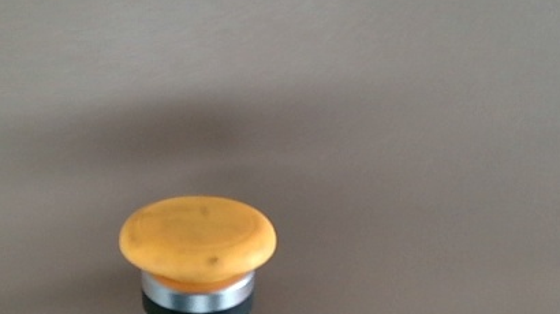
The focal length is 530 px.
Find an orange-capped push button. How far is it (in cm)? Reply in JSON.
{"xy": [194, 242], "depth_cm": 13.2}
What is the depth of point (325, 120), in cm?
26.9
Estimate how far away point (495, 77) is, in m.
0.270
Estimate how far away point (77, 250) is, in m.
0.277
